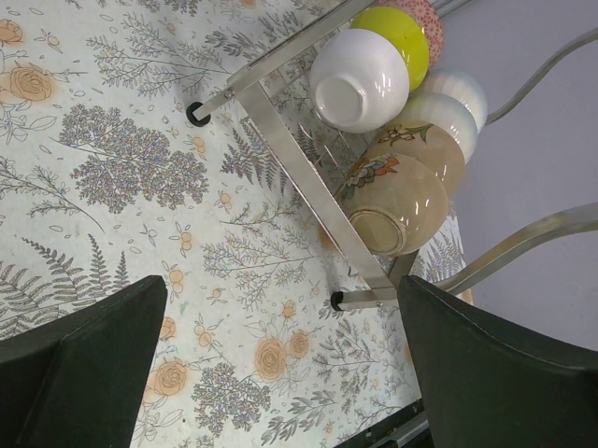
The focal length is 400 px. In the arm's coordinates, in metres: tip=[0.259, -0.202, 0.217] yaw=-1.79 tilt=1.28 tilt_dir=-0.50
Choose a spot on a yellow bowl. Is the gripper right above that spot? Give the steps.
Yellow bowl: at (405, 33)
Going straight down, the gripper lands at: (93, 313)
Gap right in the picture ≈ 0.234 m
Gap up in the picture ≈ 0.308 m
Picture right, in the arm's axes = (cos(yaw), sin(yaw)) = (cos(-1.79), sin(-1.79)) = (-0.217, -0.976)
Picture up, in the arm's axes = (-sin(yaw), cos(yaw)) = (0.976, -0.217)
Move = gap right × picture right + gap up × picture up = 0.234 × (-0.217, -0.976) + 0.308 × (0.976, -0.217) = (0.250, -0.295) m
Goal = tip + move = (0.259, -0.202) + (0.250, -0.295) = (0.509, -0.497) m
Distance to move = √(0.250² + (-0.295)²) = 0.387 m
Lined up (within 0.02 m)? 0.387 ≥ 0.02, so no
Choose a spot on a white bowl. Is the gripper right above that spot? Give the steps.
White bowl: at (358, 79)
Going straight down, the gripper lands at: (93, 313)
Gap right in the picture ≈ 0.176 m
Gap up in the picture ≈ 0.230 m
Picture right, in the arm's axes = (cos(yaw), sin(yaw)) = (cos(-1.79), sin(-1.79)) = (-0.217, -0.976)
Picture up, in the arm's axes = (-sin(yaw), cos(yaw)) = (0.976, -0.217)
Move = gap right × picture right + gap up × picture up = 0.176 × (-0.217, -0.976) + 0.230 × (0.976, -0.217) = (0.186, -0.222) m
Goal = tip + move = (0.259, -0.202) + (0.186, -0.222) = (0.445, -0.424) m
Distance to move = √(0.186² + (-0.222)²) = 0.290 m
Lined up (within 0.02 m)? 0.290 ≥ 0.02, so no
